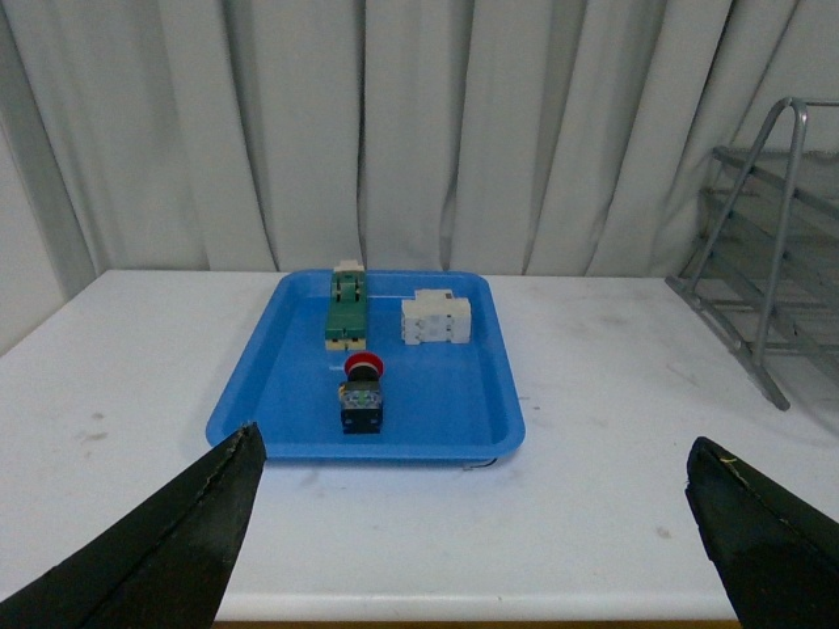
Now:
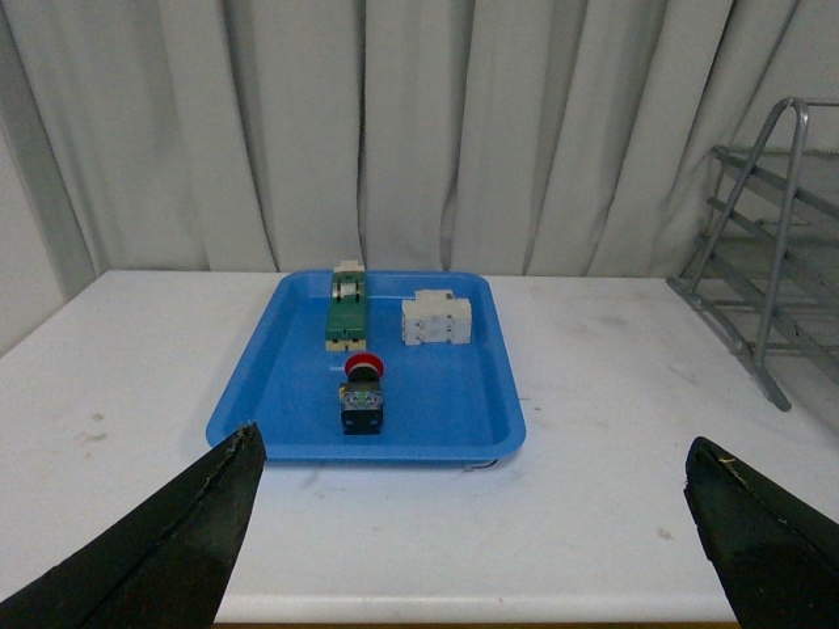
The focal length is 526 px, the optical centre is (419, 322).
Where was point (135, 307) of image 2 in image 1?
[135, 306]
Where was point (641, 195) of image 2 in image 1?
[641, 195]
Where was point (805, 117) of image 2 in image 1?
[804, 117]
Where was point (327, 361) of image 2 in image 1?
[326, 360]
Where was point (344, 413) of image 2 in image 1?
[343, 412]
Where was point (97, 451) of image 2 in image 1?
[97, 450]
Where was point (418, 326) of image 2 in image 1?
[418, 326]
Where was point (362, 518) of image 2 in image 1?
[361, 517]
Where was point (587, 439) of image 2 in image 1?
[587, 438]
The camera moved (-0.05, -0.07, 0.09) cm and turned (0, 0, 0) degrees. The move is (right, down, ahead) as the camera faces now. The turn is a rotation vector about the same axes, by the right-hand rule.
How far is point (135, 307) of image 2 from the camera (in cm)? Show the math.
Match in image 1: (135, 306)
Lens distortion: small
Corrected for the turn = (135, 306) rotated by (0, 0, 0) degrees = (135, 306)
Parallax in y = 306 - 307 = -1 px, too small to triangulate
Depth: about 66.1 cm
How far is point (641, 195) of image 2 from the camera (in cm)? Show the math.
Match in image 1: (641, 195)
Lens distortion: small
Corrected for the turn = (641, 195) rotated by (0, 0, 0) degrees = (641, 195)
Parallax in x = 641 - 641 = 0 px, too small to triangulate
Depth: about 65.4 cm
